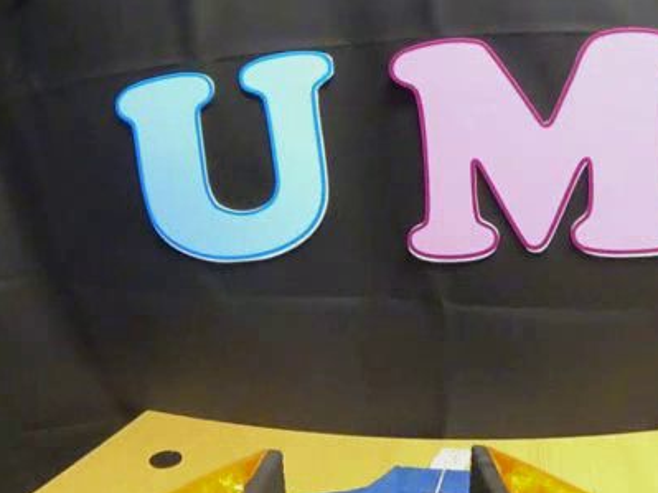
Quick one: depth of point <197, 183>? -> About 0.735 m.
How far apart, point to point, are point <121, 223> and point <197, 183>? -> They're about 0.166 m apart.
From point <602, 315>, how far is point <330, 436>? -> approx 0.468 m
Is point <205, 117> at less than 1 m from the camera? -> yes
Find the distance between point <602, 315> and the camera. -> I'd estimate 0.620 m.
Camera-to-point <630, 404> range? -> Maybe 0.643 m.
